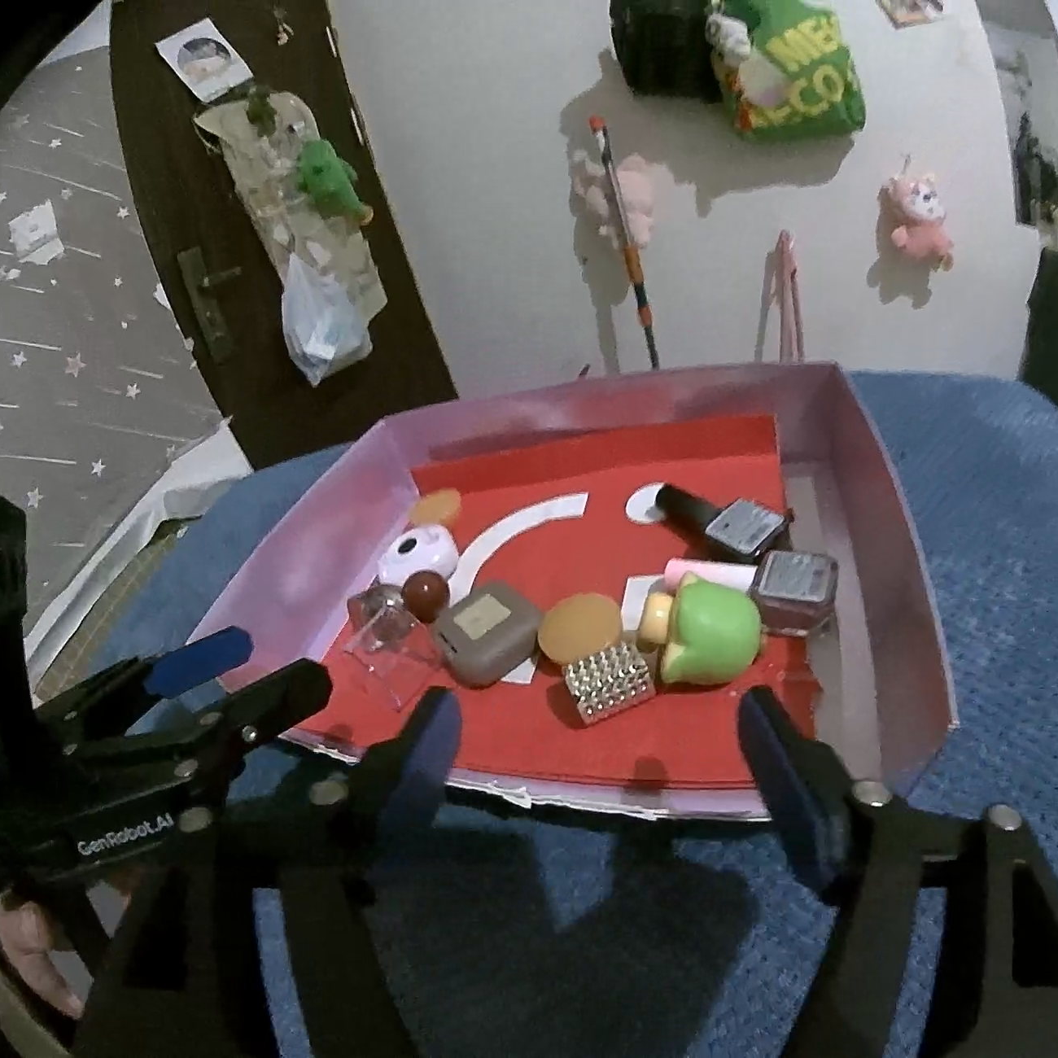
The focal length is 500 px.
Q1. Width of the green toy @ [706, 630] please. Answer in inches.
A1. 1.8 in.

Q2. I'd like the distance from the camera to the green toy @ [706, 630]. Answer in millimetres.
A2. 175 mm.

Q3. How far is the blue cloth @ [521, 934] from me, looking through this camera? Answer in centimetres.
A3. 13.6 cm.

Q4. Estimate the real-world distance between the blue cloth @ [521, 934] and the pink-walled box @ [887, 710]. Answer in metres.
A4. 0.152 m.

